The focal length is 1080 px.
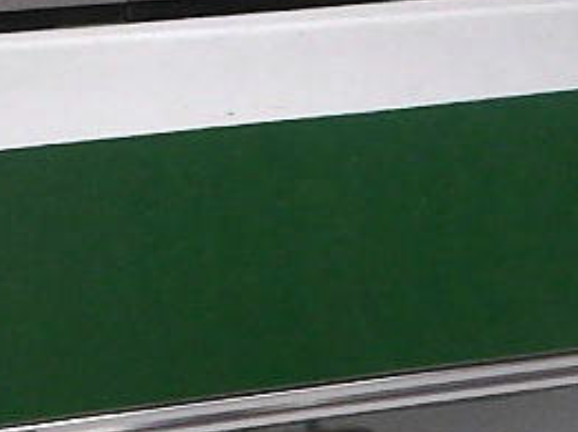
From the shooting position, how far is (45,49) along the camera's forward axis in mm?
648

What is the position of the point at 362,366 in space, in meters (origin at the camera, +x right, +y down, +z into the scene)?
(0.027, 0.057, 0.405)

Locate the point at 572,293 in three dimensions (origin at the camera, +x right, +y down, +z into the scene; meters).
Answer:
(0.112, 0.031, 0.428)

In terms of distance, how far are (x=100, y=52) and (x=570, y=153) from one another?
29.6cm

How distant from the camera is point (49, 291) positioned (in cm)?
43.1

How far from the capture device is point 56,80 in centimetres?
62.8

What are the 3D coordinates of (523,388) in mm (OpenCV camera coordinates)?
(91, 67, 416)

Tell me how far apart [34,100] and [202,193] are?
0.624 ft

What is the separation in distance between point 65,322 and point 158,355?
0.133 feet

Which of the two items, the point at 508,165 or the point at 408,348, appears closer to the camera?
the point at 408,348

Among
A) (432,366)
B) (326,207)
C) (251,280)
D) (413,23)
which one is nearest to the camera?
(432,366)

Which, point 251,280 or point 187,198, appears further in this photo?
point 187,198

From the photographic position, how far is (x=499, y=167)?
0.48m

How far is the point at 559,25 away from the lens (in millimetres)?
667

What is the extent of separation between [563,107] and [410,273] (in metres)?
0.13

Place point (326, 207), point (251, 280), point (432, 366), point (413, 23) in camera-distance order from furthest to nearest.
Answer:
1. point (413, 23)
2. point (326, 207)
3. point (251, 280)
4. point (432, 366)

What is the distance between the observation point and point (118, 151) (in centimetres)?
48.6

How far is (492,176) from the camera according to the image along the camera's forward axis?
475 mm

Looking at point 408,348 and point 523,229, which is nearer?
point 408,348

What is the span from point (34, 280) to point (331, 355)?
12.4 cm

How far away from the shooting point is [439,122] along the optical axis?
499 mm

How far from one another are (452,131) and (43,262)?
191mm

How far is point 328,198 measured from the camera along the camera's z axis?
46.7 centimetres
